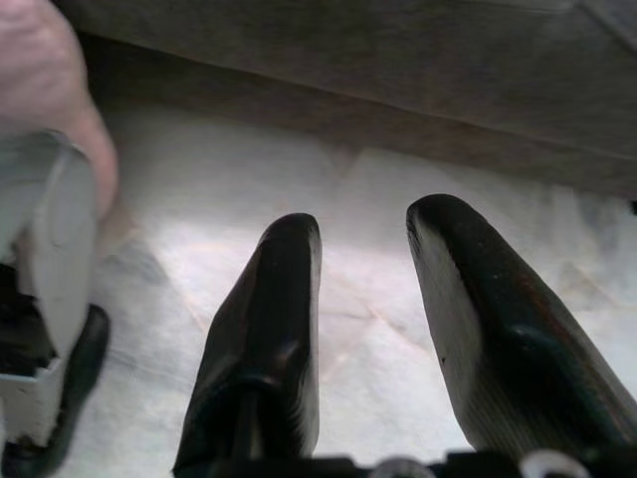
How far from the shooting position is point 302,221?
0.087 m

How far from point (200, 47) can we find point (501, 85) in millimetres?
264

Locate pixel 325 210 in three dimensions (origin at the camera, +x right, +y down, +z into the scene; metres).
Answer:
(0.012, -0.033, 0.619)

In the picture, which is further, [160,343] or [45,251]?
[160,343]

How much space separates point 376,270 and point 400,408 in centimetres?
19.8

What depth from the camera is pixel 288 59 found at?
1.139ft

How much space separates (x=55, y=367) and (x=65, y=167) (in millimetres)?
185

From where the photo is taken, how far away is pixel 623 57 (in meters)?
0.316

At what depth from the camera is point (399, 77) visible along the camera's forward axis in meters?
0.356

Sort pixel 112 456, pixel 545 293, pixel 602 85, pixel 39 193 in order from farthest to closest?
pixel 112 456, pixel 602 85, pixel 39 193, pixel 545 293

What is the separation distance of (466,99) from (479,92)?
0.014 meters

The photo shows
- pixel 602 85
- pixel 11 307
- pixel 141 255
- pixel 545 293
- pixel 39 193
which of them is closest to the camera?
pixel 545 293

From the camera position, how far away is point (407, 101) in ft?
1.281

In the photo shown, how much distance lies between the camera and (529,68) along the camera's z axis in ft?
1.094

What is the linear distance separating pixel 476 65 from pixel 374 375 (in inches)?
16.36

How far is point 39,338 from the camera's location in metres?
0.315

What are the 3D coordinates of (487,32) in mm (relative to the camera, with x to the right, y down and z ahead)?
(128, -151, 304)

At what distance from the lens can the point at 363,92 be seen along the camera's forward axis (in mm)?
384

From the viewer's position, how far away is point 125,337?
1.701 feet

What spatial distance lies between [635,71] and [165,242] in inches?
21.60

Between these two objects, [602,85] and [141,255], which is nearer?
[602,85]

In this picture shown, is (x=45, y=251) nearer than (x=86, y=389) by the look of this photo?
Yes

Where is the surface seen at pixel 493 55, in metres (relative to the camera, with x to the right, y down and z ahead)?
(0.142, -0.143, 0.324)
